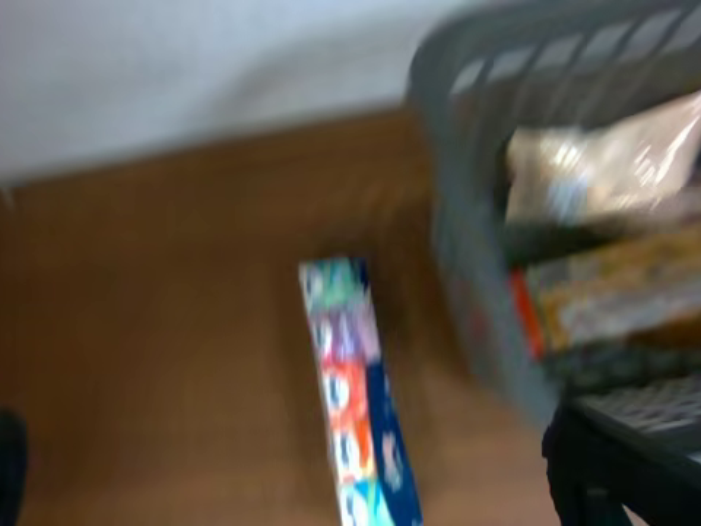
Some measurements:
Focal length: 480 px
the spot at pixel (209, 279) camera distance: 563 millimeters
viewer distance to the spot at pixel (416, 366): 524 millimeters
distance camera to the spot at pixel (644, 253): 458 millimeters
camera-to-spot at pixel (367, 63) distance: 565 millimeters
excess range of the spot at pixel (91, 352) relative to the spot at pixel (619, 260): 75 millimeters
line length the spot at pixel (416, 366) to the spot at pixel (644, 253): 241 millimeters
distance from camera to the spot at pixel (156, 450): 499 millimeters
